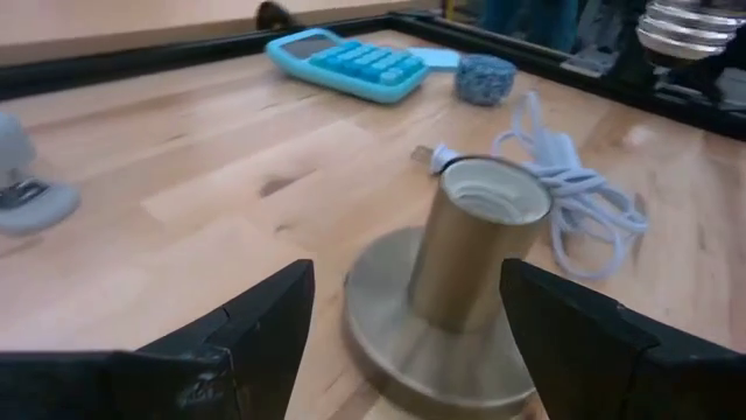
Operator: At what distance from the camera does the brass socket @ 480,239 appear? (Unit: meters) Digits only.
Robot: 0.129
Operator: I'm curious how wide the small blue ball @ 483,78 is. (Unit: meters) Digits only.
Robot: 0.059
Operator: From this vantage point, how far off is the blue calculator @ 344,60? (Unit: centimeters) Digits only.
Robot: 38.6
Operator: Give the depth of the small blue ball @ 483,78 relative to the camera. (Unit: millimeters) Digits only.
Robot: 383
